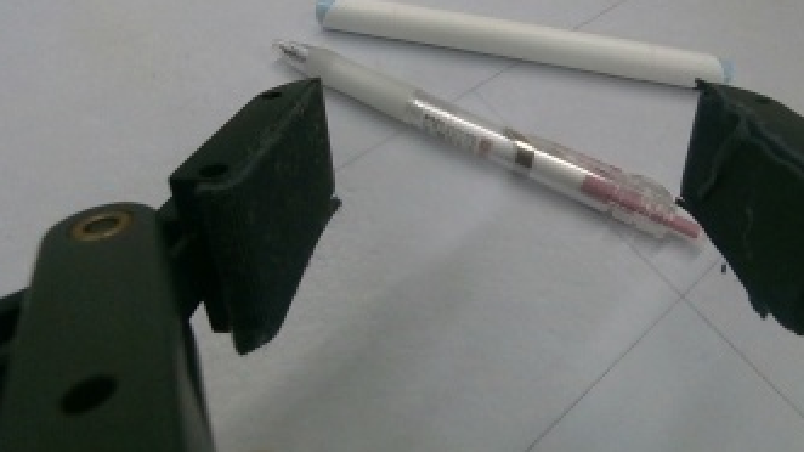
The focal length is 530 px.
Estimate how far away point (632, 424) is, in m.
0.13
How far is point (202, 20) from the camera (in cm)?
19.0
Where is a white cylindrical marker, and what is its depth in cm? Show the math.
Position in the image: (603, 54)
Edges: (316, 7), (728, 75)
Apparent span = √((728 − 316)² + (75 − 7)²) = 418 px
Actual span ≈ 14.6 cm
Distance from the camera = focal length × actual span ÷ apparent span = 530 × 14.6 ÷ 418 = 18.5 cm
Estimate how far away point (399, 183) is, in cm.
16.0
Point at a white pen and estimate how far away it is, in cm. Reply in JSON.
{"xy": [610, 190], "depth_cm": 15.5}
